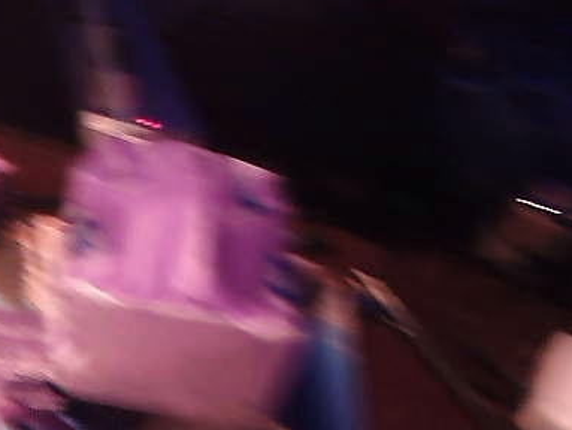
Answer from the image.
1. The spot at pixel (286, 345): more than 0.5 m from the lens or not? True or false?
false
2. Which one is more in the foreground, the spot at pixel (411, 221) or the spot at pixel (0, 418)?
It looks like the spot at pixel (0, 418) is nearer.
3. Which is closer: the spot at pixel (132, 114), the spot at pixel (96, 188)?
The spot at pixel (96, 188) is nearer.
4. distance from the spot at pixel (245, 402) to the spot at pixel (286, 345)? Report lengths in m.
Looks like 0.038 m.
5. Guess how far the spot at pixel (245, 402) is from the lens. Report lengths in m.
0.307 m, roughly.
